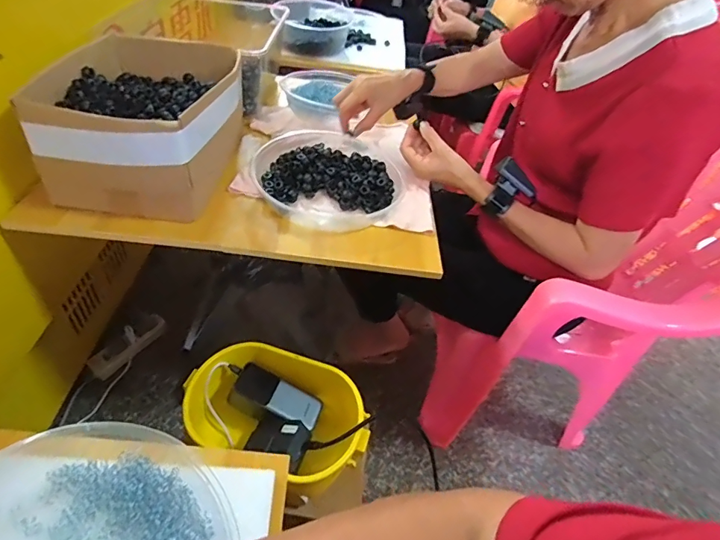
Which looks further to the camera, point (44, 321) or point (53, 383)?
point (53, 383)

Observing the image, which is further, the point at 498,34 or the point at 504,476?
the point at 498,34

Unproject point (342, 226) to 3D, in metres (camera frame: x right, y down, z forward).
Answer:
(-0.027, -0.065, 0.639)

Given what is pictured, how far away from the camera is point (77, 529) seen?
1.052 feet

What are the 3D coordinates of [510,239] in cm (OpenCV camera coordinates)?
(25.9, -5.4, 77.4)

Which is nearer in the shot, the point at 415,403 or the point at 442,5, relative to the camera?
the point at 415,403

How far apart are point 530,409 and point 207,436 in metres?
0.89

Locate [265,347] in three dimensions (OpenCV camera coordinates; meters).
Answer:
(-0.141, 0.114, 0.643)

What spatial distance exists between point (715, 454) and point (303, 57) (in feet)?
5.23

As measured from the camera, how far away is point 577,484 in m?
1.08

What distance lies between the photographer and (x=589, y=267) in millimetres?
700

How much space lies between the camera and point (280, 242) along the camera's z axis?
1.975ft

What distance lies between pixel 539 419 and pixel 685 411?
503 mm

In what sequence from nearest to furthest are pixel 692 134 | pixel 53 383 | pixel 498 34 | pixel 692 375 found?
1. pixel 692 134
2. pixel 53 383
3. pixel 498 34
4. pixel 692 375

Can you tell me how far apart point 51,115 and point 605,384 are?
102.8 centimetres

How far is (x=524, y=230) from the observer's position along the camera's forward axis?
0.70 meters

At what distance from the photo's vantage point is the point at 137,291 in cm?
106.7

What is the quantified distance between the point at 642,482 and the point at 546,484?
0.28 m

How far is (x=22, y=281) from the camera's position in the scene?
62.8 centimetres

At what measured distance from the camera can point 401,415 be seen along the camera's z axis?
106.0 cm

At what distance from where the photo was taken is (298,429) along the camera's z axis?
1.987 ft

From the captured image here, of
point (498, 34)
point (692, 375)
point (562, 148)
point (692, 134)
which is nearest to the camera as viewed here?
point (692, 134)

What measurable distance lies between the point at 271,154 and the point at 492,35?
0.96 meters
